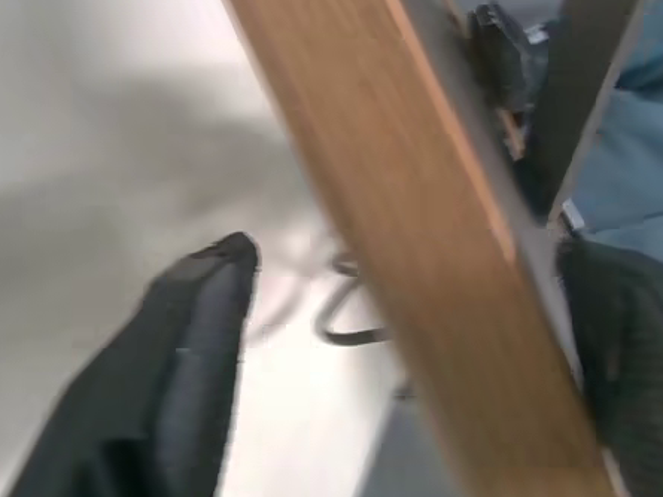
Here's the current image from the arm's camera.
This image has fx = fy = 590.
Say whether the spot at pixel (x=379, y=231) is located less than 6 cm from the camera that shot this. Reply YES or NO.
NO.
Tell me the distance from the camera to the spot at pixel (x=395, y=198).
Its depth is about 8.6 cm.
Guess how far the spot at pixel (x=550, y=337) is from the lens.
Somewhere near 8.2 cm.
Please tell me the depth of the spot at pixel (x=462, y=231) as seen from the camera.
Depth: 8.4 cm.
Give me the range from the camera to the spot at pixel (x=471, y=145).
Around 8.2 cm.
Give me the direct distance from the spot at pixel (x=550, y=337) to the spot at pixel (x=441, y=284).
Approximately 1.7 cm.
